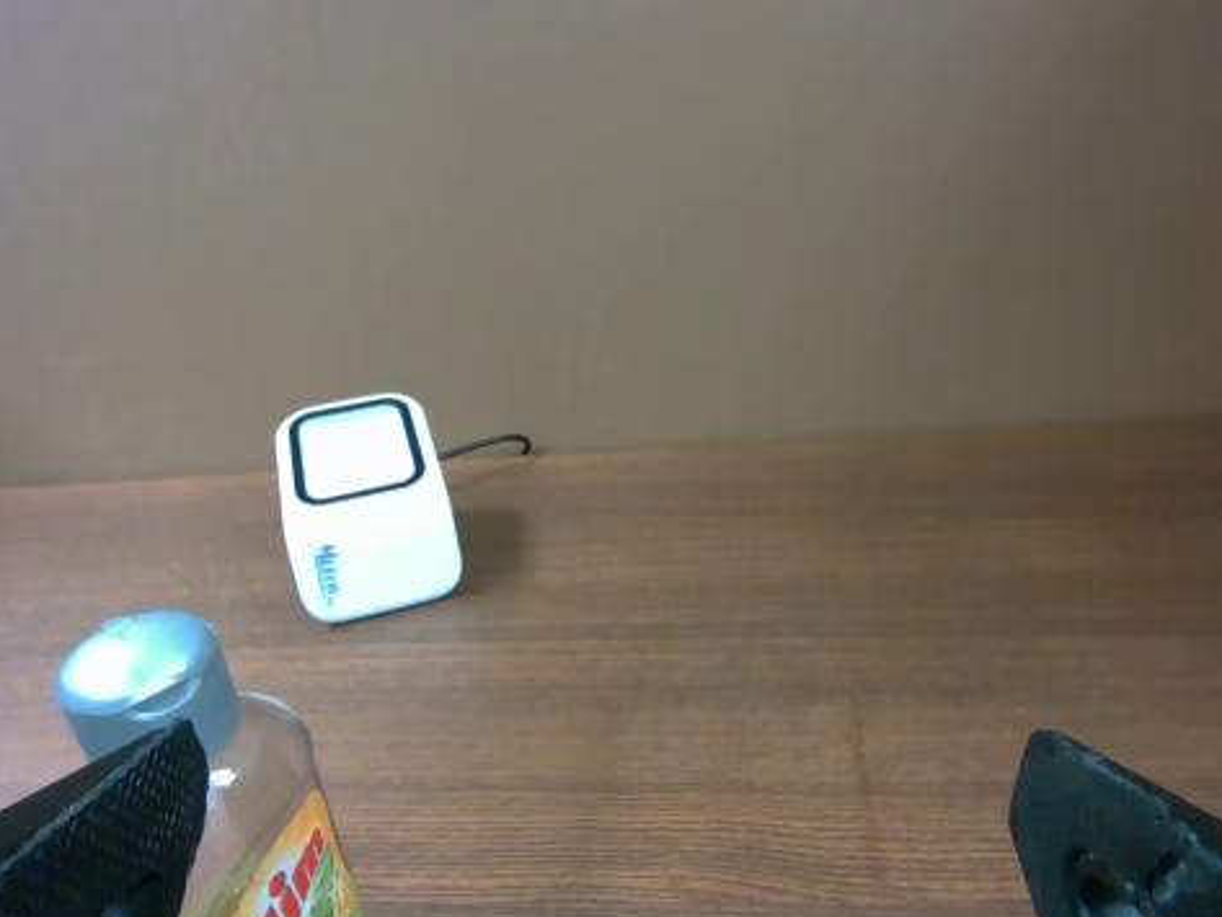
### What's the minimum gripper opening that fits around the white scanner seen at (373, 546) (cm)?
8.7 cm wide.

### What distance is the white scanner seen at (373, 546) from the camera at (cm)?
That's 44.9 cm.

